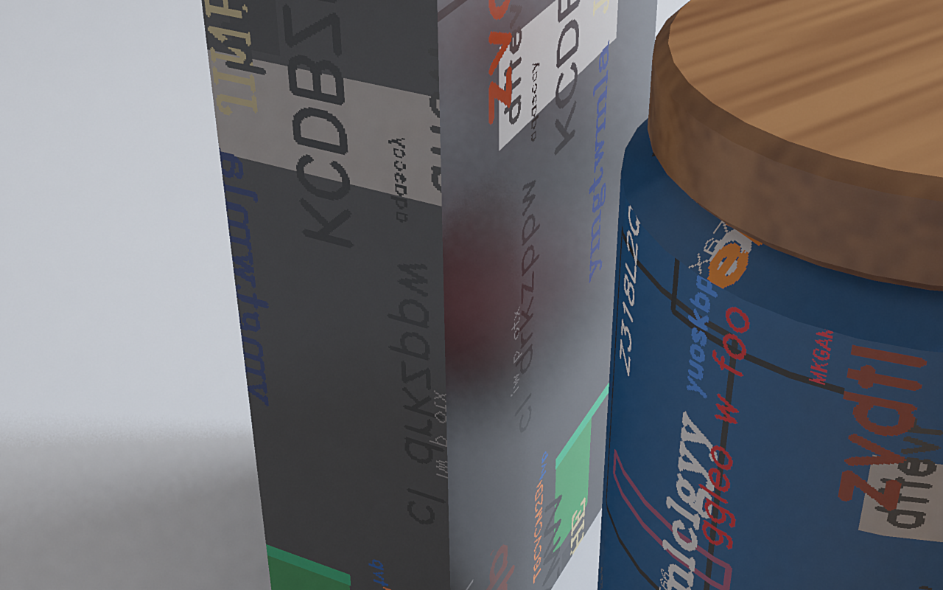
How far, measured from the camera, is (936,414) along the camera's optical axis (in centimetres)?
16.9

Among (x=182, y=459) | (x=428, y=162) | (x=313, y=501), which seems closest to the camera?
(x=428, y=162)

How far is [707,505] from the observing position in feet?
0.638

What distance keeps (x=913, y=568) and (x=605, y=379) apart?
0.133 metres

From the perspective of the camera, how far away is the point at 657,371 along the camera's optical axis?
194 mm

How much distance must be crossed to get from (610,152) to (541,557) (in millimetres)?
88

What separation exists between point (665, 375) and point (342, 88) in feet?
0.208

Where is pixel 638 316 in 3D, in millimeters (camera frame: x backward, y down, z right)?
(-197, 3, 23)

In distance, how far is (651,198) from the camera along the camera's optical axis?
0.191 metres

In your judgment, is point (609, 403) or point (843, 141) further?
point (609, 403)

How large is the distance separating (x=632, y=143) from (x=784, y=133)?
4.2 cm

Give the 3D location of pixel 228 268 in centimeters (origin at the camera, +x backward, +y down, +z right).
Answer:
(-42.8, -0.8, -7.4)

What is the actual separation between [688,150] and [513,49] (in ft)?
0.165

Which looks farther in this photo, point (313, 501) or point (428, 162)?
point (313, 501)

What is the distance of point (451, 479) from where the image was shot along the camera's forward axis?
24.1 cm

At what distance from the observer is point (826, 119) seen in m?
0.171

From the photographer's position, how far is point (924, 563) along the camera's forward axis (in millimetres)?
182

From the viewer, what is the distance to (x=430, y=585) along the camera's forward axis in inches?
10.06

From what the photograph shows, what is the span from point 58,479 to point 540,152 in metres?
0.170

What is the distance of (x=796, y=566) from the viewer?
0.189m

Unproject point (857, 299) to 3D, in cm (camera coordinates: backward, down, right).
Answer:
(-16.8, 0.1, 4.6)

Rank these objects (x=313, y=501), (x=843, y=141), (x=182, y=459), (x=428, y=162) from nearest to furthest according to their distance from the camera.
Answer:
(x=843, y=141)
(x=428, y=162)
(x=313, y=501)
(x=182, y=459)

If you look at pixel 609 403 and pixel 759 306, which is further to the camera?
pixel 609 403
